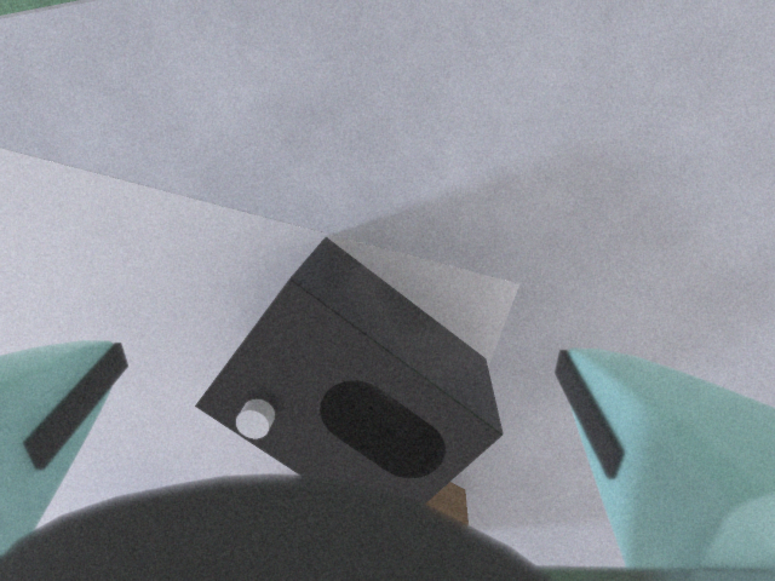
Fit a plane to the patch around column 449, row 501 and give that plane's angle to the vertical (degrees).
0°
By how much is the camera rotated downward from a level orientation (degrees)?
69°
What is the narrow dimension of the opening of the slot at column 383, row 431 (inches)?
1.2 in
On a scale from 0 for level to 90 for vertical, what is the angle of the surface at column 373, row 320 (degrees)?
90°
